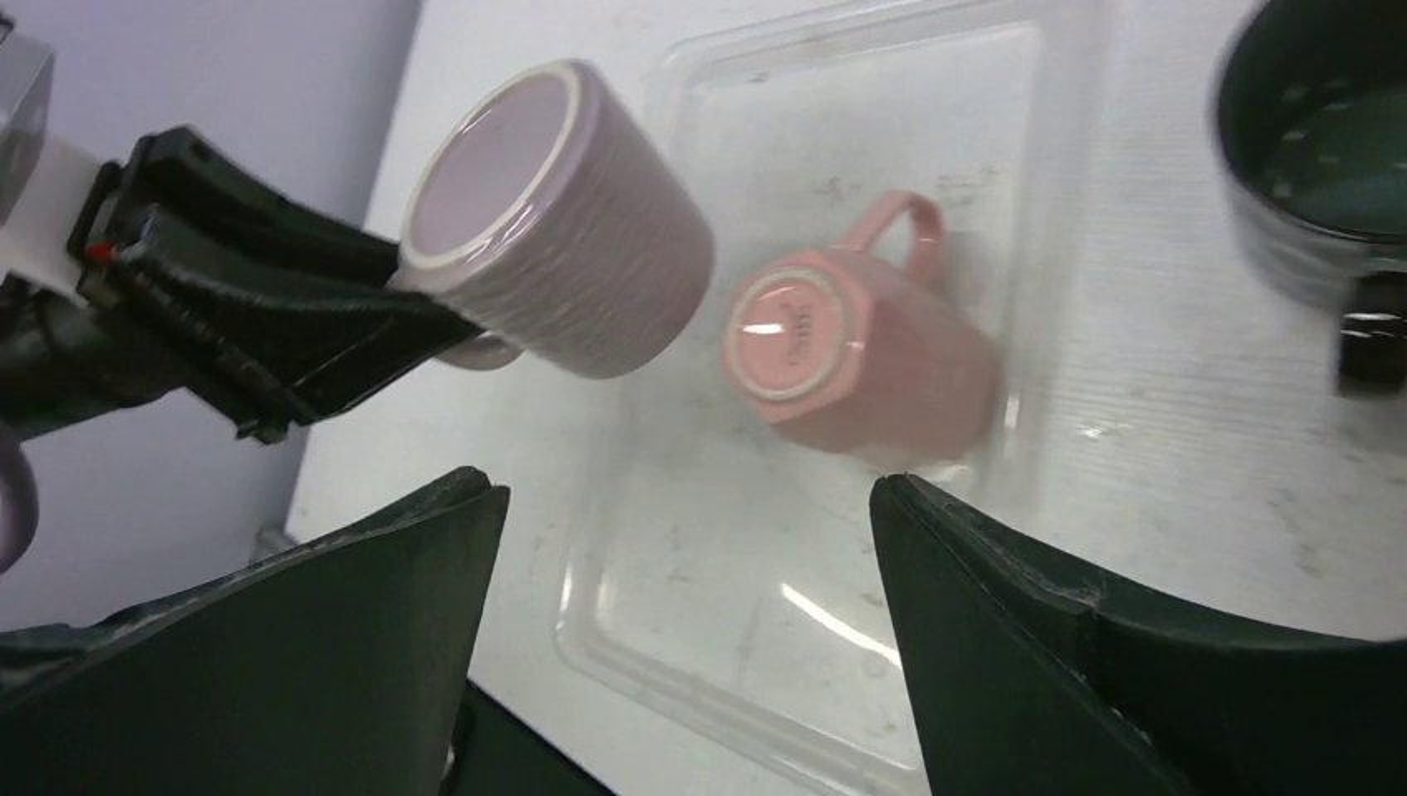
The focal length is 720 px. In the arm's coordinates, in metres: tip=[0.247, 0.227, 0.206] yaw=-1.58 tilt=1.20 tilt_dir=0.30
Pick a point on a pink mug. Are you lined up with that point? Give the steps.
Pink mug: pixel (861, 368)
Where the gripper would land if lowered straight down: (985, 522)
Error right in the image ≈ -0.003 m
Error up in the image ≈ 0.046 m
Image right, in the arm's axes = (cos(yaw), sin(yaw)) = (cos(-1.58), sin(-1.58)) = (-0.009, -1.000)
Image up, in the arm's axes = (-sin(yaw), cos(yaw)) = (1.000, -0.009)
Move = error right * image right + error up * image up = -0.003 * (-0.009, -1.000) + 0.046 * (1.000, -0.009) = (0.046, 0.003) m
Target = tip + move = (0.247, 0.227) + (0.046, 0.003) = (0.293, 0.230) m
Length of the move = sqrt(0.046^2 + 0.003^2) = 0.046 m
Lined up (within 0.02 m)? 0.046 >= 0.02, so no
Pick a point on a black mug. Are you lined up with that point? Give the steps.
Black mug: pixel (1311, 100)
Where the gripper would land if lowered straight down: (985, 522)
Error right in the image ≈ 0.128 m
Error up in the image ≈ 0.135 m
Image right, in the arm's axes = (cos(yaw), sin(yaw)) = (cos(-1.58), sin(-1.58)) = (-0.009, -1.000)
Image up, in the arm's axes = (-sin(yaw), cos(yaw)) = (1.000, -0.009)
Move = error right * image right + error up * image up = 0.128 * (-0.009, -1.000) + 0.135 * (1.000, -0.009) = (0.134, -0.129) m
Target = tip + move = (0.247, 0.227) + (0.134, -0.129) = (0.381, 0.098) m
Length of the move = sqrt(0.134^2 + (-0.129)^2) = 0.186 m
Lined up (within 0.02 m)? 0.186 >= 0.02, so no
